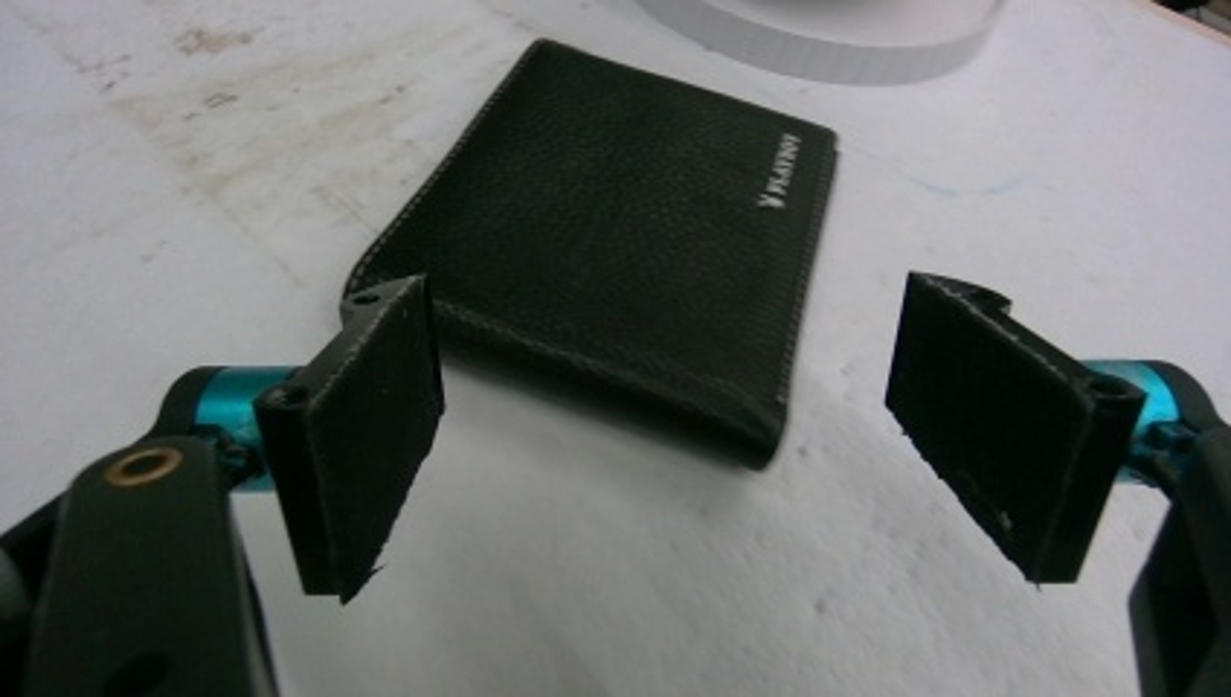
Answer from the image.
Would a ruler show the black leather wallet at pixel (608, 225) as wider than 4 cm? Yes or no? Yes.
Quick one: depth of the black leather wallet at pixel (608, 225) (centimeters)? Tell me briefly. Roughly 15 cm from the viewpoint.
